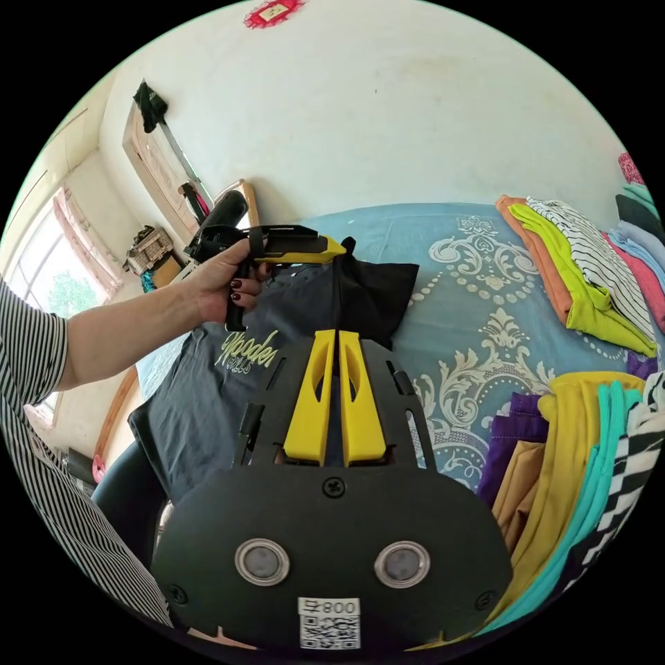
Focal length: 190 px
Out of pixel (x=440, y=378) and the shirt at (x=208, y=395), the one further from the camera is the shirt at (x=208, y=395).
Going straight from the shirt at (x=208, y=395) to pixel (x=227, y=401) covers 6.8 cm.
In this photo, of pixel (x=366, y=436) and pixel (x=236, y=183), the more distant one is pixel (x=236, y=183).
Measured from the camera, the farther of pixel (x=206, y=369) and pixel (x=227, y=401) is pixel (x=206, y=369).
Pixel (x=206, y=184) lies at roughly 80.5 cm from the camera.
